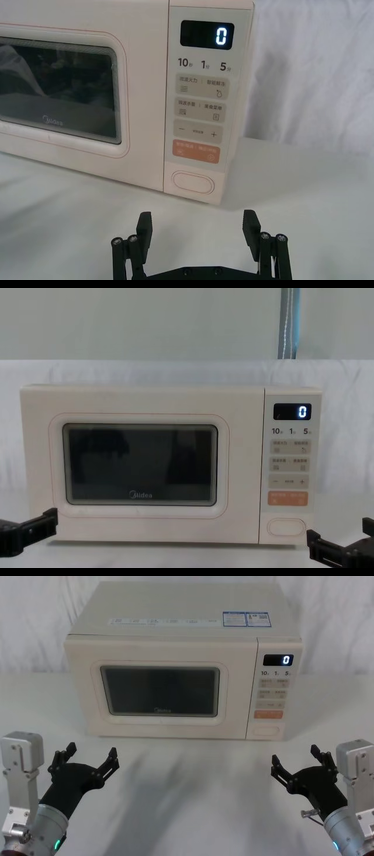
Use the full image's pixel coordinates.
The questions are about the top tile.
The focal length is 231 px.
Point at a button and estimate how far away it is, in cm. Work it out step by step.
Pixel: (192, 182)
Opposite edges: (171, 178), (214, 186)
Span in pixels = sqrt((214 - 171)^2 + (186 - 178)^2) = 44 px
True span ≈ 5.7 cm
Distance = focal length * true span / span in pixels = 231 * 5.7 / 44 = 29.9 cm
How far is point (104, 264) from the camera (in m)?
0.24
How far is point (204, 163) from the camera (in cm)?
28.5
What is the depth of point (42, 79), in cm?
30.8
